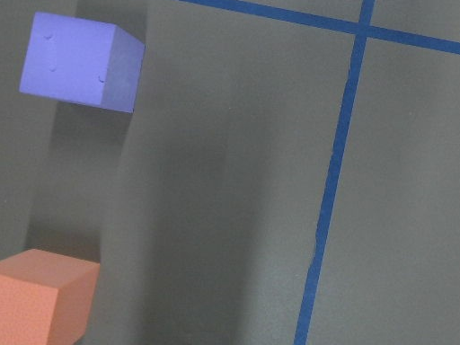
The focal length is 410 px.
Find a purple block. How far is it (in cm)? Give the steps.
Location: (82, 61)
Edge pixels: (75, 102), (90, 19)
Apparent size = sqrt((90 - 75)^2 + (102 - 19)^2) = 84 px
True size: about 6.1 cm
Depth = focal length * true size / apparent size = 410 * 6.1 / 84 = 29.8 cm
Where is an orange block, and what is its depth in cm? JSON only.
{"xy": [43, 290], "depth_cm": 28.7}
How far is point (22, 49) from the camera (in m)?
0.362
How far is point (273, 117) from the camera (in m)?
0.355
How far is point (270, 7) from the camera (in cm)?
35.9
